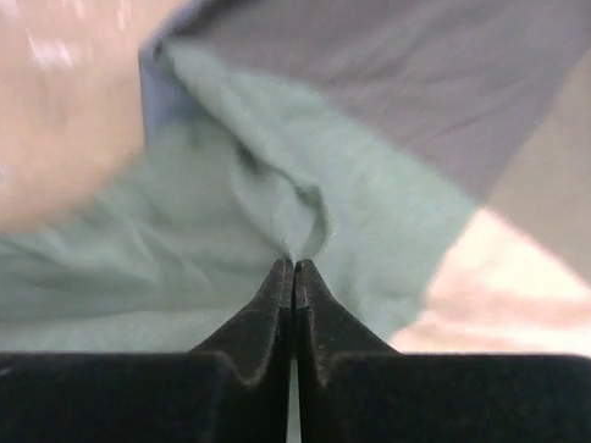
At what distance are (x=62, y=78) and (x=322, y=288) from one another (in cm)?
20.3

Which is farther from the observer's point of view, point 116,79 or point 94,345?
point 116,79

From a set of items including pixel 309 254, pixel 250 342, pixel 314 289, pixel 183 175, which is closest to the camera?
pixel 250 342

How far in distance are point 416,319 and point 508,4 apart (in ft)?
0.470

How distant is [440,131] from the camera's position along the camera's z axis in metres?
0.207

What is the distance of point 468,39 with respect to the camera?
0.206 m

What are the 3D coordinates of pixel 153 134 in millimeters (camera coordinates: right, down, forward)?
(-74, -45, 250)

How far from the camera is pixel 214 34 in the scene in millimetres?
245

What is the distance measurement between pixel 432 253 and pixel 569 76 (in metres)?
0.103

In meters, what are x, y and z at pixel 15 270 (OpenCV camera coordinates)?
(-0.139, 0.024, 0.236)

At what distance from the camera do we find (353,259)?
0.201 metres

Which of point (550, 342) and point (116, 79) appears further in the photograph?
point (116, 79)

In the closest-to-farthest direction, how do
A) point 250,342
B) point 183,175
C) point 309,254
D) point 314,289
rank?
point 250,342
point 314,289
point 309,254
point 183,175

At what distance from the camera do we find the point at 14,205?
0.810 ft

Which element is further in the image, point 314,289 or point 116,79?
point 116,79

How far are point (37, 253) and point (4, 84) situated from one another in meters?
0.088

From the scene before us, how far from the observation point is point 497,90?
0.210 m

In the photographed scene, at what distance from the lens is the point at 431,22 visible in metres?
0.205

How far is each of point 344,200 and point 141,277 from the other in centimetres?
10.4

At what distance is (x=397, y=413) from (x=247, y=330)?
0.061 m

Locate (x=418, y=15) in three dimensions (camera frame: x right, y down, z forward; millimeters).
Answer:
(53, -89, 205)

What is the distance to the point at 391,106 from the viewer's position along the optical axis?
203 millimetres

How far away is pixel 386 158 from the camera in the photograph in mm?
204
